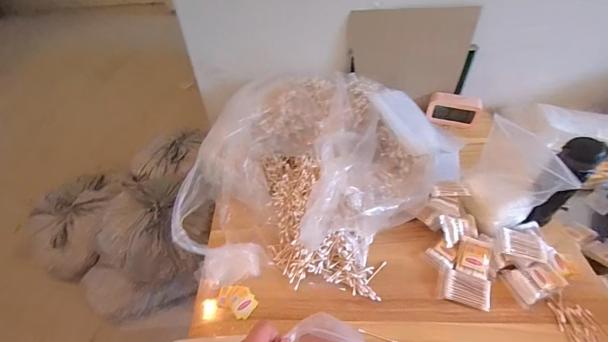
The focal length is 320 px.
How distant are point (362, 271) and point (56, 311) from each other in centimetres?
125.1

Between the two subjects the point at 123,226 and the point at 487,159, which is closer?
the point at 487,159

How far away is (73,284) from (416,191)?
1313 millimetres

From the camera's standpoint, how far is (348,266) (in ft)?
2.03

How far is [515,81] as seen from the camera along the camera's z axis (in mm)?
1981

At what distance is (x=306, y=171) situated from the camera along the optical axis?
684 mm

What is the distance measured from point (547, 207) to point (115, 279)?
1205 mm

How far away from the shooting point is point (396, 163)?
0.73 m

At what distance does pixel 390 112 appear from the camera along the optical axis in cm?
73.6

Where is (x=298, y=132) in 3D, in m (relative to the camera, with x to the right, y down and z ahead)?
(-0.015, -0.097, 0.789)

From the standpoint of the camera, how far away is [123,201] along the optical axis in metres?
1.02

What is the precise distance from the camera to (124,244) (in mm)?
961

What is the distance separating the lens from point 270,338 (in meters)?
0.35

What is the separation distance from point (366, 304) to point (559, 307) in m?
0.34

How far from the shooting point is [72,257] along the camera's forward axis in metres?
1.15

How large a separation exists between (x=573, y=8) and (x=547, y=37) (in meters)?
0.16

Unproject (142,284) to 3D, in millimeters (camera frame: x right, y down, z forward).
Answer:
(-530, 373, 1026)

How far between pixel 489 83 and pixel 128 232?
2.16 metres

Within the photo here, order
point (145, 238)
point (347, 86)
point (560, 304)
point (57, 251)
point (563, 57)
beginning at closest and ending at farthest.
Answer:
point (560, 304) < point (347, 86) < point (145, 238) < point (57, 251) < point (563, 57)

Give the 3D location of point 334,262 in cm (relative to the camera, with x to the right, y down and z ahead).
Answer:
(5.9, 18.1, 62.6)

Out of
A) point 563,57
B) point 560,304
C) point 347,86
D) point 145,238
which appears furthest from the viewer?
point 563,57

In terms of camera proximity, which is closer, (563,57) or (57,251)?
(57,251)

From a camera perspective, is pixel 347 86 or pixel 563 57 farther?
pixel 563 57
